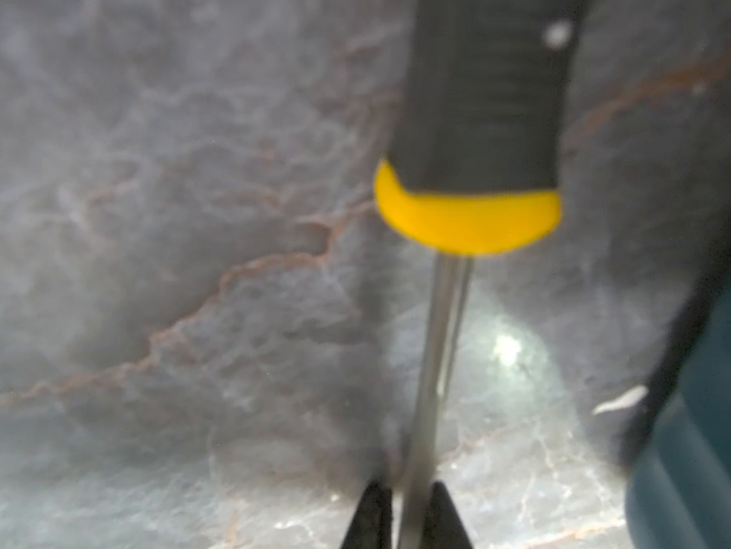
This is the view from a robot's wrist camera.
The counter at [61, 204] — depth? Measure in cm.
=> about 4.9cm
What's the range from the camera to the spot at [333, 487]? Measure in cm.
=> about 9.3cm
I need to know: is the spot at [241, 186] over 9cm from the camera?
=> no
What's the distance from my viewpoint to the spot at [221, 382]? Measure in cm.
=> about 6.9cm
